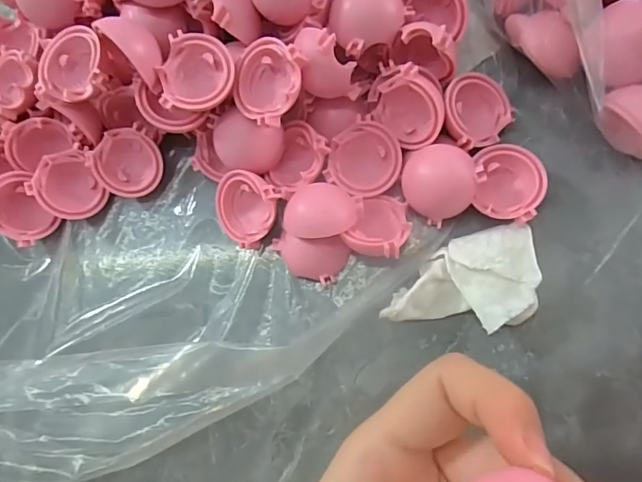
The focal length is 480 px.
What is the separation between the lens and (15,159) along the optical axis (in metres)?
0.208

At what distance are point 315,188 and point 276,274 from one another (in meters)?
0.040

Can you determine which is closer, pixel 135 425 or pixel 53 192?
pixel 135 425

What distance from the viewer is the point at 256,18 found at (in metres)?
0.190

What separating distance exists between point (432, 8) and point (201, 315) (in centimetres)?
16.0

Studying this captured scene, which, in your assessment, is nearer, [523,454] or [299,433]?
[523,454]

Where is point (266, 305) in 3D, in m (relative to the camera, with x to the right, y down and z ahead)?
(-0.023, 0.027, 0.202)

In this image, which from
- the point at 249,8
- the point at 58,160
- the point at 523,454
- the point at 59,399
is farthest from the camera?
the point at 58,160

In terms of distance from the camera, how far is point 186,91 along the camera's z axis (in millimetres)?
190

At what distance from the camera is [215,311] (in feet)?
0.676

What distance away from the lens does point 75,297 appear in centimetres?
21.3

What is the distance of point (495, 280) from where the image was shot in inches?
7.20

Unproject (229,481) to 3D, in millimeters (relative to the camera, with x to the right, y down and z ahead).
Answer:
(-37, 97, 193)

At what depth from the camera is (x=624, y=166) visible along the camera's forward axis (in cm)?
19.6

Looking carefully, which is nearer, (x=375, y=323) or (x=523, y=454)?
(x=523, y=454)

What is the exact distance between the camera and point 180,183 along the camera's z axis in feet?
0.710

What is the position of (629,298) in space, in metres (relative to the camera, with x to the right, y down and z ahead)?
(0.120, 0.022, 0.187)

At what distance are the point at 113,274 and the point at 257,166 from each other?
0.083 m

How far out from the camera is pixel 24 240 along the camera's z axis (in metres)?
0.206

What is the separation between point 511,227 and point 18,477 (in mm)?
217

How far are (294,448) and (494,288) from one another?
0.330ft

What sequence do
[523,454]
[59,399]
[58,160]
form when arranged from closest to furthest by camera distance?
[523,454]
[59,399]
[58,160]
